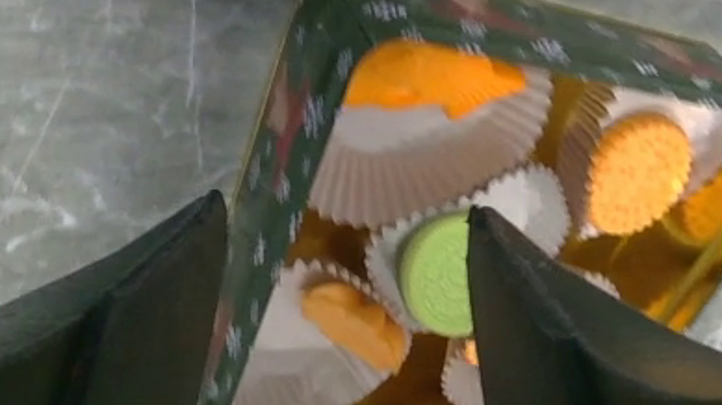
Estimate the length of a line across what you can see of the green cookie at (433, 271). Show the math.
True span ≈ 4.3 cm
Opposite edges: (431, 219), (436, 333)
Span in the image = √((436 - 431)² + (333 - 219)²) = 114 px
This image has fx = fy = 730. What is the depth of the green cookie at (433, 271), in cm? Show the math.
Distance = focal length × true span / span in the image = 730 × 4.3 / 114 = 27.5 cm
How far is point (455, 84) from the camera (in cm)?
22.0
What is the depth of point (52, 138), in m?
0.216
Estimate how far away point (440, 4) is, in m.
0.196
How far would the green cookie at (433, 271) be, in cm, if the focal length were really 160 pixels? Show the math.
Distance = focal length × true span / span in the image = 160 × 4.3 / 114 = 6.0 cm
